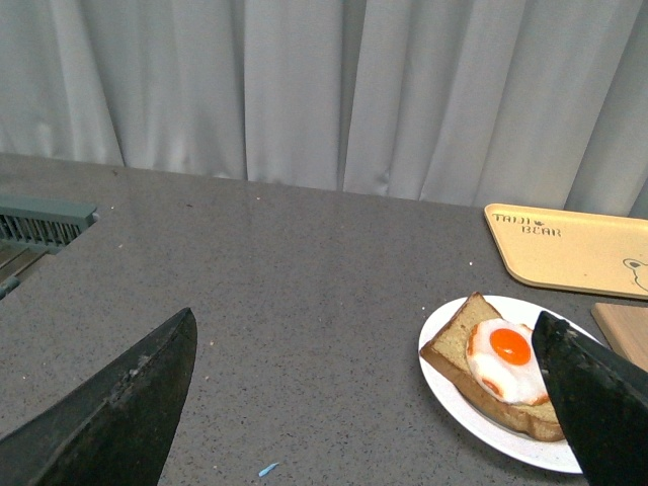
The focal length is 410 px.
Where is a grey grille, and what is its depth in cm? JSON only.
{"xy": [41, 218], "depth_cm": 63.8}
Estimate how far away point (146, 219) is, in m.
0.65
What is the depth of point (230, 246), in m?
0.59
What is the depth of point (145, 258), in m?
0.55
